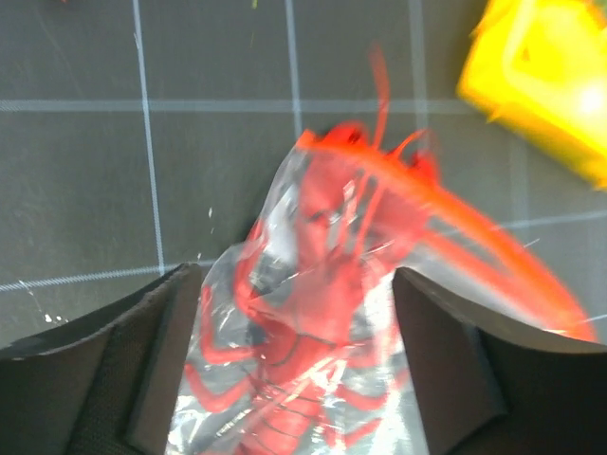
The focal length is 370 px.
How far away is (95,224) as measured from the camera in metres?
0.233

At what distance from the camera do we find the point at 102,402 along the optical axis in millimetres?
77

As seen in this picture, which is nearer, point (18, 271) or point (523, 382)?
point (523, 382)

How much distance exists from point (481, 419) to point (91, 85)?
260 mm

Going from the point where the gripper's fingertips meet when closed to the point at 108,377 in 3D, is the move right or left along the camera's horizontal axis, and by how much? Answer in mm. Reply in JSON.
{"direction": "left", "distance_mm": 39}

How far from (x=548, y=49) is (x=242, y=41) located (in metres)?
0.242

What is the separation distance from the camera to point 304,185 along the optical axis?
0.265 metres

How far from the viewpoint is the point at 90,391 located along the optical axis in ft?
0.239

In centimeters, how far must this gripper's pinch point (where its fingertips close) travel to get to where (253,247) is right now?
11.7

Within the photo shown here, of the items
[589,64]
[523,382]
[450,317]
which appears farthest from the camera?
[589,64]

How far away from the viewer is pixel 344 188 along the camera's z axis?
0.850 feet

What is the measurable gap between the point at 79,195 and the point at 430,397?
22.5 centimetres

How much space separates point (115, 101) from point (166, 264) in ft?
0.356

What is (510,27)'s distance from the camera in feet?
0.842

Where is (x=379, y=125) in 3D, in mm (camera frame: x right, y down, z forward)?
(59, -81, 290)

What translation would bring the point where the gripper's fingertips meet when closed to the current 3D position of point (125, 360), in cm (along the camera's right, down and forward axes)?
(-3.9, 1.3, -6.2)

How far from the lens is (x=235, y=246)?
0.261 m

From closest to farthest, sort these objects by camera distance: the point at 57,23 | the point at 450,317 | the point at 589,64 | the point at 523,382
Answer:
the point at 523,382 → the point at 450,317 → the point at 57,23 → the point at 589,64

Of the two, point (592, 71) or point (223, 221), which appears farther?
point (592, 71)

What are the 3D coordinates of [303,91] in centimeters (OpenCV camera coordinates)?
(-0.1, -10.0, 27.0)

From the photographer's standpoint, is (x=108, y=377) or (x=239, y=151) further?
(x=239, y=151)

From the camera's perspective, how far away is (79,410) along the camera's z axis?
0.069 metres

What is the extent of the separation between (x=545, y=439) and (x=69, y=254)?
25.1 cm

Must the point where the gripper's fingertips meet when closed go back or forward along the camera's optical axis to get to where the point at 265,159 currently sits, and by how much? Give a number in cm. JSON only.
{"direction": "forward", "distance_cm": 11.5}

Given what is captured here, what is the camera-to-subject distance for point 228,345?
10.17 inches

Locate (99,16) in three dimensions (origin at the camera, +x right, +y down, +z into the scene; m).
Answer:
(-0.127, -0.131, 0.227)

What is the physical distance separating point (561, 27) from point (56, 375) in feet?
1.246
